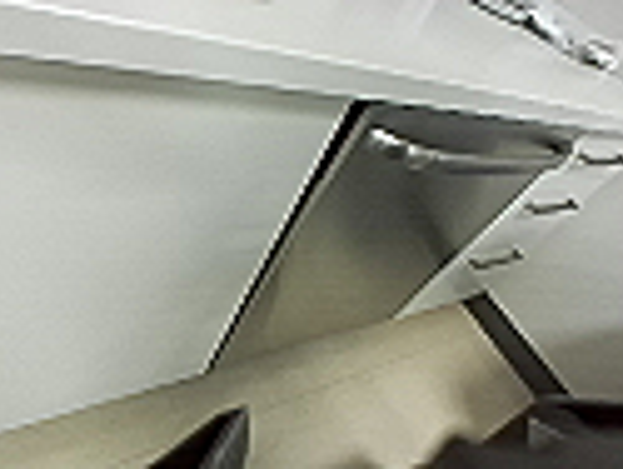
For this image, determine the depth of the surface at [386, 406]. Answer: approx. 1.3 meters
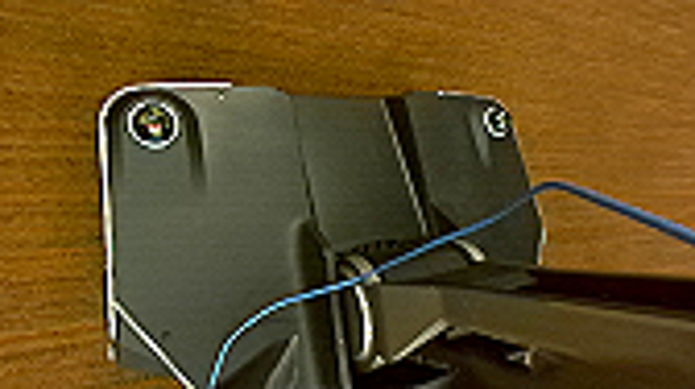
For this image, determine the depth of the surface at [130, 258]. Answer: approx. 0.4 meters
